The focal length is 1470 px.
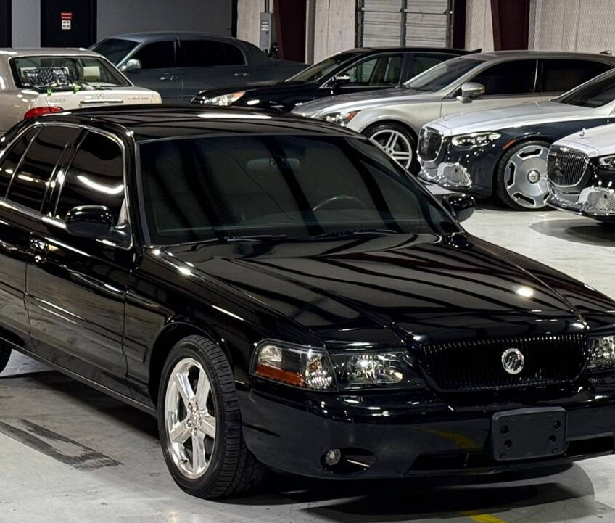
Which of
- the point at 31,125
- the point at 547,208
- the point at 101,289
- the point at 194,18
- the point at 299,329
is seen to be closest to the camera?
the point at 299,329

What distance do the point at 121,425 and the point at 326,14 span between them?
22.6 metres

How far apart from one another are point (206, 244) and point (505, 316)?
136 cm

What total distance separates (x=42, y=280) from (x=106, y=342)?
25.6 inches

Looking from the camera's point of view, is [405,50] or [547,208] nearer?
[547,208]

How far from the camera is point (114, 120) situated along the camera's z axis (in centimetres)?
667

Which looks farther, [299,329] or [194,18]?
[194,18]

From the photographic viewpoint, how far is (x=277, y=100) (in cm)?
1877

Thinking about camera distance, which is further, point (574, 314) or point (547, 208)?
point (547, 208)

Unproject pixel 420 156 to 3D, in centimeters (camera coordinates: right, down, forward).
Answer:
(121, -112, 1563)

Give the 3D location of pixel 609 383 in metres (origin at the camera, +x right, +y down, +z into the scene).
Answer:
(1.12, 0.45, 5.43)

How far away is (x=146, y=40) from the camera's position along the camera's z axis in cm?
2317

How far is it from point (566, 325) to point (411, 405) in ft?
2.43

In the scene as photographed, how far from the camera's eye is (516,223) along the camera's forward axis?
14429 mm

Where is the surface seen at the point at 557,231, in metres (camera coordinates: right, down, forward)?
(2.36, -0.28, 13.88)

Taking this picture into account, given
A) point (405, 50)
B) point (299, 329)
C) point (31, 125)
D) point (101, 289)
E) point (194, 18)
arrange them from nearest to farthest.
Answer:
point (299, 329), point (101, 289), point (31, 125), point (405, 50), point (194, 18)

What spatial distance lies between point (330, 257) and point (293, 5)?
2349cm

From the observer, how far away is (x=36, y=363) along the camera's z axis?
7932 millimetres

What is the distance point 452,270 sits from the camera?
5.86m

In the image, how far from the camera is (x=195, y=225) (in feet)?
20.1

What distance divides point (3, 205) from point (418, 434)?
9.66 ft

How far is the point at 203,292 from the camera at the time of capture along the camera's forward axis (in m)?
5.56

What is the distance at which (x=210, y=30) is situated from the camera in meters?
32.0
